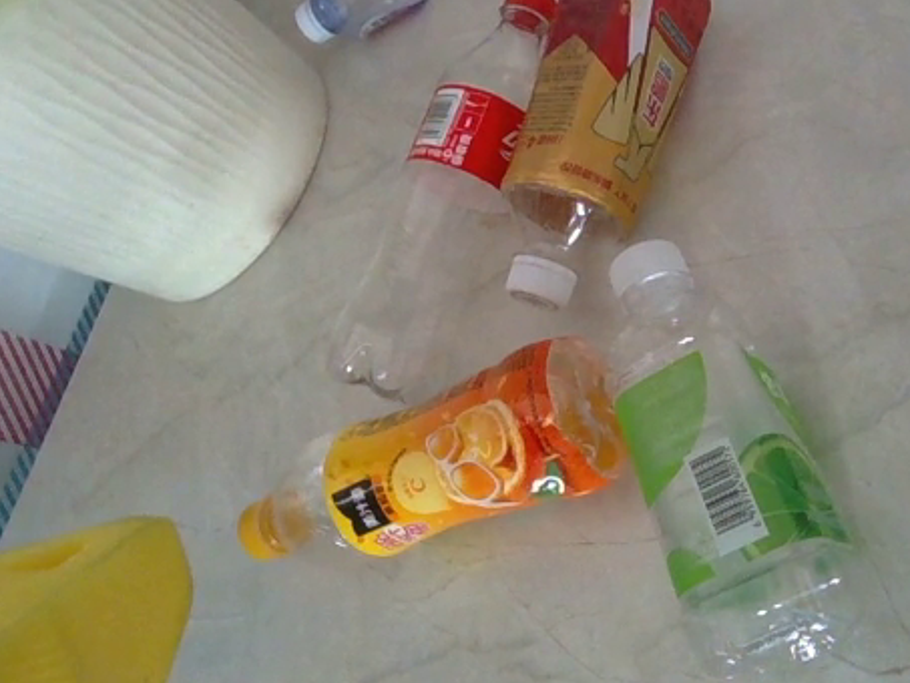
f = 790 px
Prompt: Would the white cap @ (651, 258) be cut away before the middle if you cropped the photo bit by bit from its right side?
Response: yes

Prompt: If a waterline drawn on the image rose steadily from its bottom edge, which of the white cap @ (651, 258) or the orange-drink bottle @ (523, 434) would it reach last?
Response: the white cap

